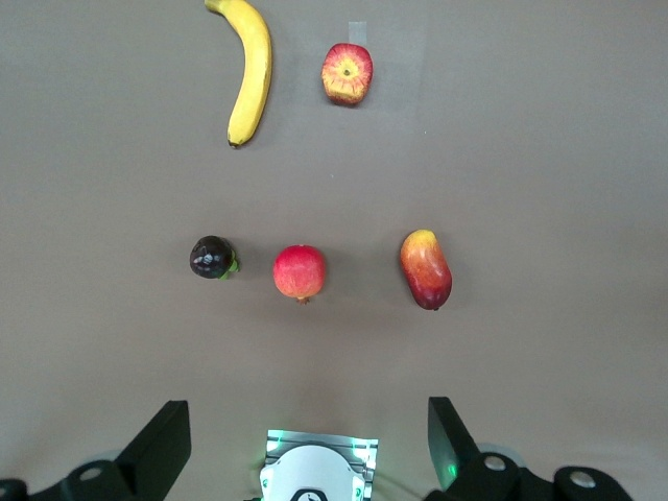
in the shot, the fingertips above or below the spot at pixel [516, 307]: below
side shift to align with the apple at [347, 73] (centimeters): 2.2 right
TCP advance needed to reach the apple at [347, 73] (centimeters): 36.1
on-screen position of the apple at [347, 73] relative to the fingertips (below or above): above
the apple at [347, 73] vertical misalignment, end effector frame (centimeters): 25.7 up
